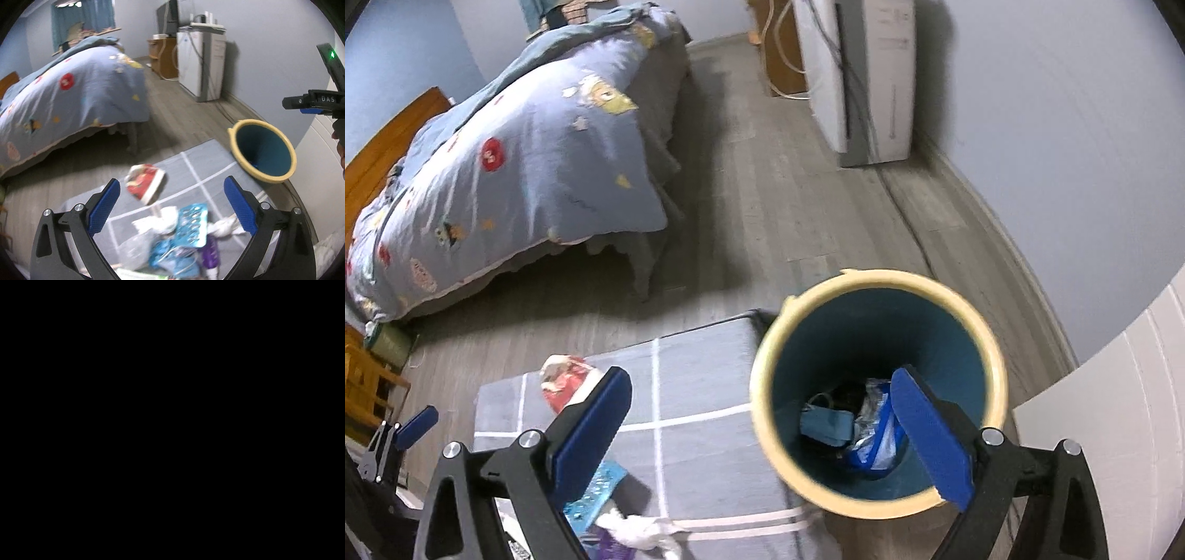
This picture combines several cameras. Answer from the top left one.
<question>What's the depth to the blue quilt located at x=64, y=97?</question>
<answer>Approximately 41.1 cm.</answer>
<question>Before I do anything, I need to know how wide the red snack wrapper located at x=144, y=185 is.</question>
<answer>Around 8.2 cm, I'd say.</answer>
